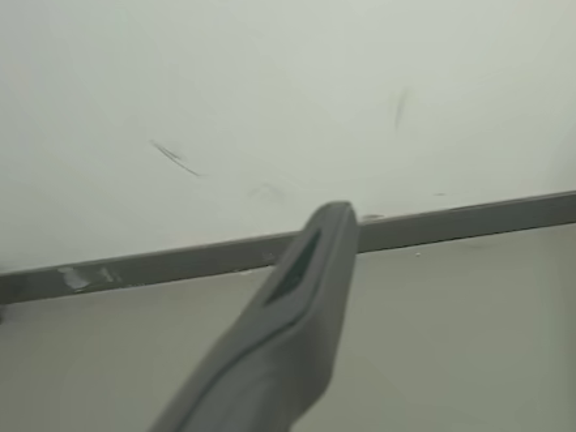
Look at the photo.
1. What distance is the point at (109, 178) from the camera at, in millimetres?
836
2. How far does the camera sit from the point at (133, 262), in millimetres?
910
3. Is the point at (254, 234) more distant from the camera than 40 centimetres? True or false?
True.
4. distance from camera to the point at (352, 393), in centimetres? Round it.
67
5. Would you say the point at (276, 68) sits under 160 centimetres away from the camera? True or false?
True.
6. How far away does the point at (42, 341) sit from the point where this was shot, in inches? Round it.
35
